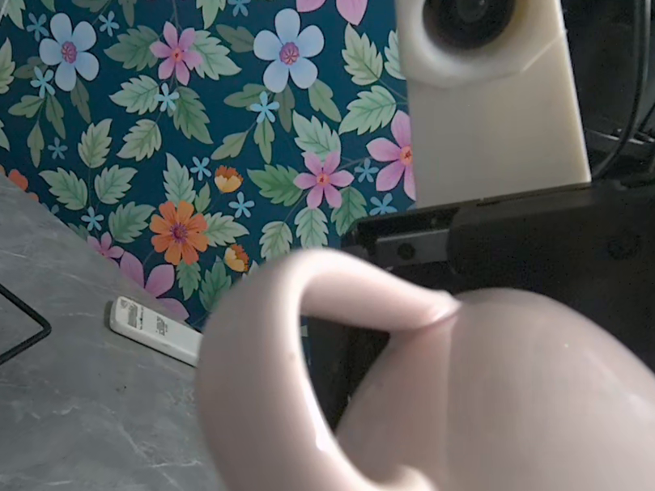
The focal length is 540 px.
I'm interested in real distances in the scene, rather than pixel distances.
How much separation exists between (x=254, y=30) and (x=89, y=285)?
1.180 feet

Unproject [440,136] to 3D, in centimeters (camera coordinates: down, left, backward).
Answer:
(-2.9, -3.2, -16.7)

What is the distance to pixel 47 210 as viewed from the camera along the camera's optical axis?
2.324ft

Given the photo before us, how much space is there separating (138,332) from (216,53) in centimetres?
34.8

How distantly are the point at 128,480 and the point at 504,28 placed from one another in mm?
444

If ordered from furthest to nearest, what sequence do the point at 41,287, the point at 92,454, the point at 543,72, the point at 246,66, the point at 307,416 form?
the point at 246,66 → the point at 41,287 → the point at 92,454 → the point at 543,72 → the point at 307,416

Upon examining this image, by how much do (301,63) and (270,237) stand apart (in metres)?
0.211

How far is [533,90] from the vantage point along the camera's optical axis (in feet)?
0.500

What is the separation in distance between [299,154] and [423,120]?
56.9 cm

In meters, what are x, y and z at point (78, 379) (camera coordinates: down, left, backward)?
(0.124, 0.246, -0.501)

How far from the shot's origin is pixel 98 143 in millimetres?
754

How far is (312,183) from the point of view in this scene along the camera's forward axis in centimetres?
72.9

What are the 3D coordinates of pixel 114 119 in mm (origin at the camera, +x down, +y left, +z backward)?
(-159, 297, -746)

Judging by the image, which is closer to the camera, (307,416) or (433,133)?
(307,416)

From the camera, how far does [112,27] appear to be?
0.723 meters

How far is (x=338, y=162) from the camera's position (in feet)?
2.366

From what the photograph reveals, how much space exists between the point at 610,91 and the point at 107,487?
0.430 metres

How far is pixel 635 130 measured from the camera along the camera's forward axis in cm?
22.8

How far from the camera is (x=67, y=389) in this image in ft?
1.577

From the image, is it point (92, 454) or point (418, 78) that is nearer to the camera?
point (418, 78)

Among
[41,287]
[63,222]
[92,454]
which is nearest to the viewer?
[92,454]

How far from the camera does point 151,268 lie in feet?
2.560

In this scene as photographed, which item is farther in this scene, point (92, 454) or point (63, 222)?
point (63, 222)
